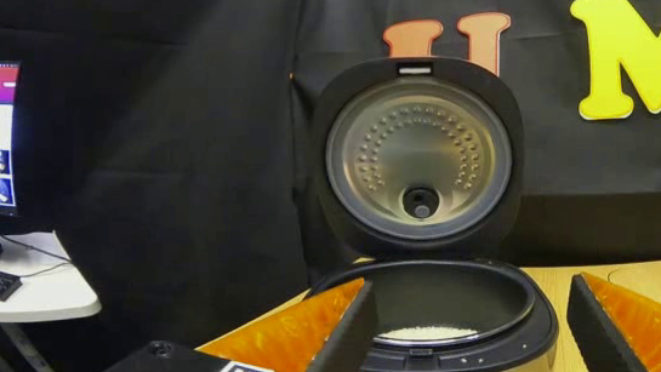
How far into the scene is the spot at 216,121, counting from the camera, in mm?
959 millimeters.
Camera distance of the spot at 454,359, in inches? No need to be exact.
9 inches.
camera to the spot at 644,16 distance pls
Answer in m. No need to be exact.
0.47 meters.
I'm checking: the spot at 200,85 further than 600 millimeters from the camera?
Yes.
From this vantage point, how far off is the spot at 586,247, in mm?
652 millimeters.
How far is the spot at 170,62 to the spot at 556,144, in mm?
922 millimeters.
